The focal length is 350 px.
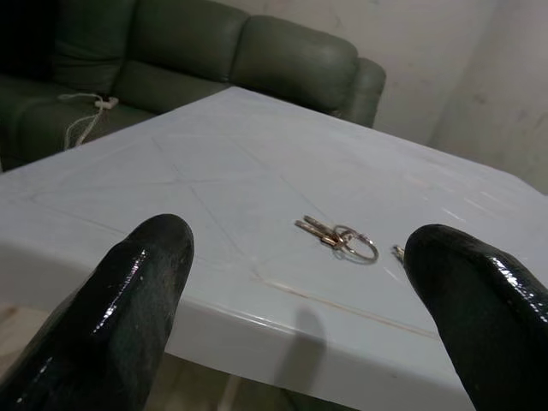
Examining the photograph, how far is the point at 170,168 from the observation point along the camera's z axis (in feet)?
1.076

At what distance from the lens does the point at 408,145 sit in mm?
832

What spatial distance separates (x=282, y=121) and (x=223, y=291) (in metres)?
0.539

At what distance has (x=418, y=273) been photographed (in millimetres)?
97

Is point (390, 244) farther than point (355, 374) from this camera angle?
Yes

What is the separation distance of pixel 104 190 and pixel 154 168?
2.59 inches

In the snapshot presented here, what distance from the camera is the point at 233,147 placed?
444 mm

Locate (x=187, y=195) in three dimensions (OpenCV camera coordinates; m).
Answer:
(-0.075, -0.008, 0.289)

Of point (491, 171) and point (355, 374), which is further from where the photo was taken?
point (491, 171)

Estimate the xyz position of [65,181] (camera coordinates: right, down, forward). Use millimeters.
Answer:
(-154, -17, 252)

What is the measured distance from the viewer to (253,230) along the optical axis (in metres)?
0.270

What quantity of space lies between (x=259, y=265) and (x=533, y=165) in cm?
110.7

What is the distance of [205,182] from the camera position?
323 mm

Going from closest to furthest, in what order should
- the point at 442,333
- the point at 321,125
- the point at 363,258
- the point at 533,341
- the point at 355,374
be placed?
1. the point at 533,341
2. the point at 442,333
3. the point at 355,374
4. the point at 363,258
5. the point at 321,125

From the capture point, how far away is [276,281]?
8.82 inches

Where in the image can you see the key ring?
(349, 241)

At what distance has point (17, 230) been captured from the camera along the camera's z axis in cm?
19.3

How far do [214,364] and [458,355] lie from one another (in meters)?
0.152
